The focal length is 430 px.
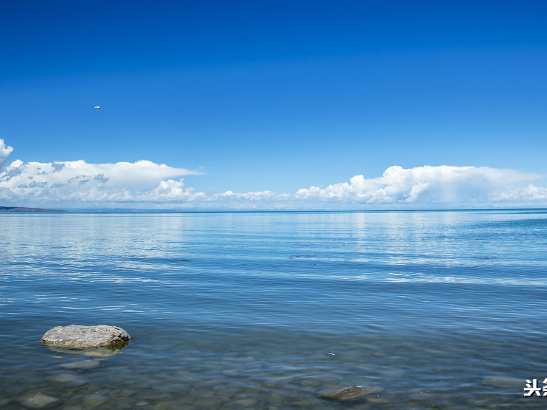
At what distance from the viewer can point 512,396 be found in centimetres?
855

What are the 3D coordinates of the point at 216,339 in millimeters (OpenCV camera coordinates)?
(-1744, 4136, 13237)

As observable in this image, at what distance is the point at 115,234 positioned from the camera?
233ft

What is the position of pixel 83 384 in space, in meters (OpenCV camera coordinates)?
(-4.24, 4.05, 9.91)

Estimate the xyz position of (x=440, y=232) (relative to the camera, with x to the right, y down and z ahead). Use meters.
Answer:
(27.58, 4.65, 68.05)

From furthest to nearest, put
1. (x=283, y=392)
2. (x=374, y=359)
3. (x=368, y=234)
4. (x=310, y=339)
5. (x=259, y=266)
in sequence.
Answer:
1. (x=368, y=234)
2. (x=259, y=266)
3. (x=310, y=339)
4. (x=374, y=359)
5. (x=283, y=392)

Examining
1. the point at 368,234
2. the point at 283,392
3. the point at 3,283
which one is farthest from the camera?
the point at 368,234

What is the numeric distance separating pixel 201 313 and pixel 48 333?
5.16 metres

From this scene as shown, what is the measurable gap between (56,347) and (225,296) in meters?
8.20

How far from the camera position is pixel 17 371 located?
10.9m

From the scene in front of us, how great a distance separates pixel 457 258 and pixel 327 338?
2462 centimetres

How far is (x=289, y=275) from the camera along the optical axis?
25795 millimetres

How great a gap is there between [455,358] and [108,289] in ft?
56.3

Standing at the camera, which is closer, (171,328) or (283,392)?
(283,392)

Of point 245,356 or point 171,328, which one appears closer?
point 245,356

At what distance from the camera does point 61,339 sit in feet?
41.6

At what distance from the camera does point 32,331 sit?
14308 millimetres

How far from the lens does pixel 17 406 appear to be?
9037 millimetres

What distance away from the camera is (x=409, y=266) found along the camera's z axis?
28.8 metres

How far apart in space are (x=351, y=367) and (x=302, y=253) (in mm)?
27760

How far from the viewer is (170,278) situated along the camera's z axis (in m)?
25.4

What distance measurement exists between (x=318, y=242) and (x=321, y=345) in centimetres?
3995

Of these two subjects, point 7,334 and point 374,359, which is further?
point 7,334
